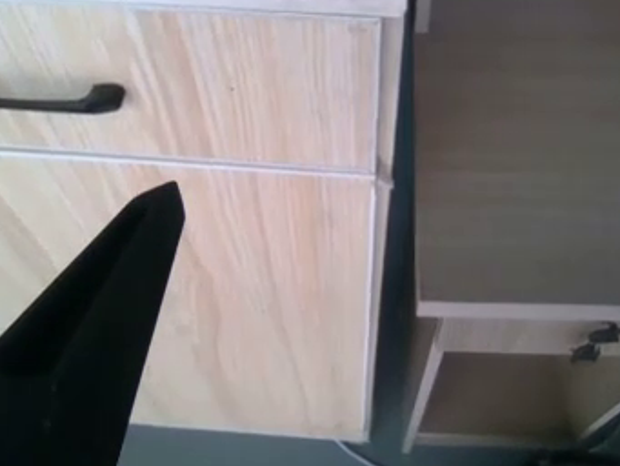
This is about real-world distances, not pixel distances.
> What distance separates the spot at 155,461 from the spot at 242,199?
roughly 81.9 centimetres
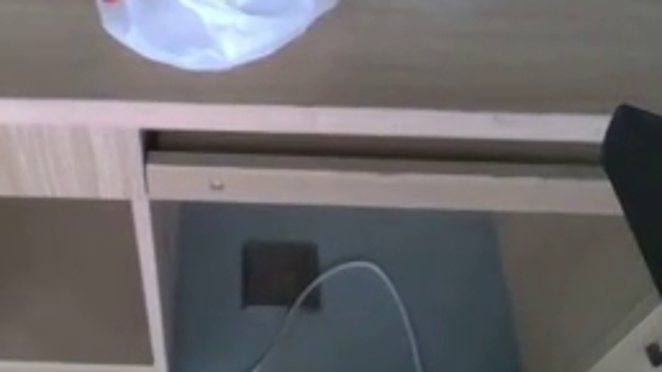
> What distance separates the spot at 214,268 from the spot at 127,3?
roughly 76.9 centimetres
